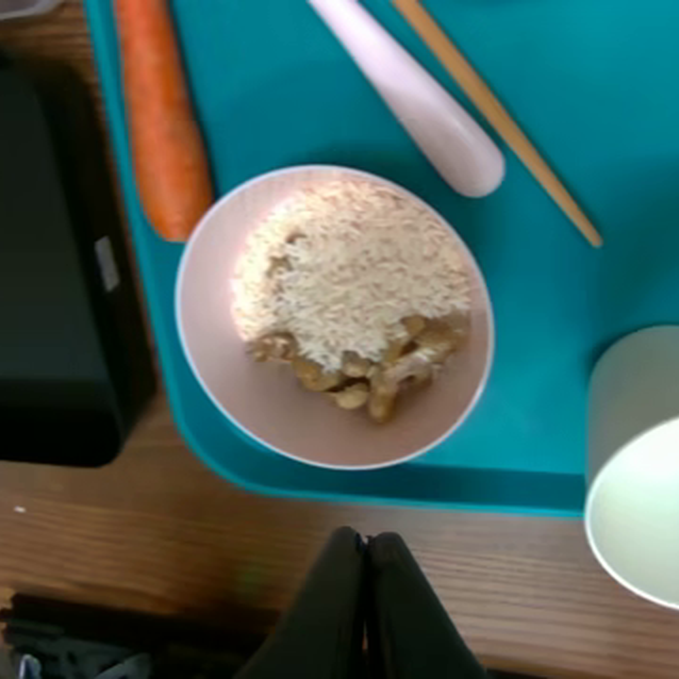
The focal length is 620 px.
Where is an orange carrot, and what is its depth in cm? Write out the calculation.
Location: (166, 138)
Edges: (129, 124), (193, 113)
Apparent size = sqrt((193 - 129)^2 + (124 - 113)^2) = 65 px
True size: about 2.4 cm
Distance = focal length * true size / apparent size = 620 * 2.4 / 65 = 22.9 cm
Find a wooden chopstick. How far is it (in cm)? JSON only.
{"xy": [540, 168], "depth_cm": 22.5}
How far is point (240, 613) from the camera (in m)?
0.375
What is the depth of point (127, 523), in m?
0.363
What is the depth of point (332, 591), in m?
0.071
